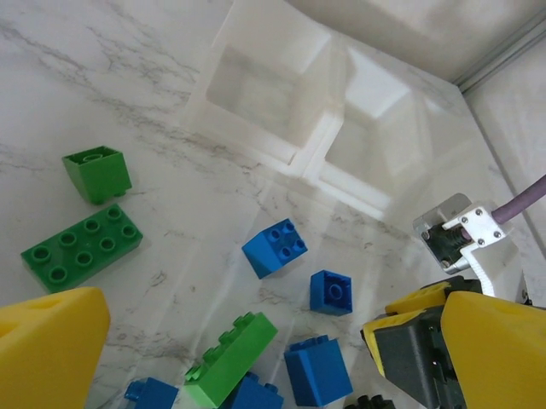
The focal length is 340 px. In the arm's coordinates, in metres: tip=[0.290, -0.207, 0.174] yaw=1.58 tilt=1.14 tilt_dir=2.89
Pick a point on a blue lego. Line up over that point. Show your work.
Blue lego: pixel (316, 365)
Spot straight below the gripper: (150, 361)
Offset right in the image ≈ 0.110 m
Offset up in the image ≈ 0.002 m
Image right, in the arm's axes = (cos(yaw), sin(yaw)) = (cos(1.58), sin(1.58)) = (-0.009, 1.000)
Image up, in the arm's axes = (-sin(yaw), cos(yaw)) = (-1.000, -0.009)
Move = offset right × image right + offset up × image up = 0.110 × (-0.009, 1.000) + 0.002 × (-1.000, -0.009) = (-0.003, 0.110) m
Goal = tip + move = (0.290, -0.207) + (-0.003, 0.110) = (0.287, -0.097) m
Length of the move = √((-0.003)² + 0.110²) = 0.110 m
Lined up already (within 0.02 m)? 0.110 ≥ 0.02, so no
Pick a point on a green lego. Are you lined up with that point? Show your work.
Green lego: pixel (77, 253)
Spot straight below the gripper: (150, 361)
Offset right in the image ≈ -0.060 m
Offset up in the image ≈ 0.056 m
Image right, in the arm's axes = (cos(yaw), sin(yaw)) = (cos(1.58), sin(1.58)) = (-0.009, 1.000)
Image up, in the arm's axes = (-sin(yaw), cos(yaw)) = (-1.000, -0.009)
Move = offset right × image right + offset up × image up = -0.060 × (-0.009, 1.000) + 0.056 × (-1.000, -0.009) = (-0.055, -0.061) m
Goal = tip + move = (0.290, -0.207) + (-0.055, -0.061) = (0.235, -0.268) m
Length of the move = √((-0.055)² + (-0.061)²) = 0.082 m
Lined up (within 0.02 m)? 0.082 ≥ 0.02, so no
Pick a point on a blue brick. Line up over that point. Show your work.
Blue brick: pixel (330, 297)
Spot straight below the gripper: (150, 361)
Offset right in the image ≈ 0.136 m
Offset up in the image ≈ 0.058 m
Image right, in the arm's axes = (cos(yaw), sin(yaw)) = (cos(1.58), sin(1.58)) = (-0.009, 1.000)
Image up, in the arm's axes = (-sin(yaw), cos(yaw)) = (-1.000, -0.009)
Move = offset right × image right + offset up × image up = 0.136 × (-0.009, 1.000) + 0.058 × (-1.000, -0.009) = (-0.059, 0.135) m
Goal = tip + move = (0.290, -0.207) + (-0.059, 0.135) = (0.231, -0.072) m
Length of the move = √((-0.059)² + 0.135²) = 0.147 m
Lined up already (within 0.02 m)? 0.147 ≥ 0.02, so no
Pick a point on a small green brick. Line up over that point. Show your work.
Small green brick: pixel (97, 169)
Spot straight below the gripper: (150, 361)
Offset right in the image ≈ -0.065 m
Offset up in the image ≈ 0.114 m
Image right, in the arm's axes = (cos(yaw), sin(yaw)) = (cos(1.58), sin(1.58)) = (-0.009, 1.000)
Image up, in the arm's axes = (-sin(yaw), cos(yaw)) = (-1.000, -0.009)
Move = offset right × image right + offset up × image up = -0.065 × (-0.009, 1.000) + 0.114 × (-1.000, -0.009) = (-0.113, -0.066) m
Goal = tip + move = (0.290, -0.207) + (-0.113, -0.066) = (0.177, -0.273) m
Length of the move = √((-0.113)² + (-0.066)²) = 0.131 m
Lined up already (within 0.02 m)? 0.131 ≥ 0.02, so no
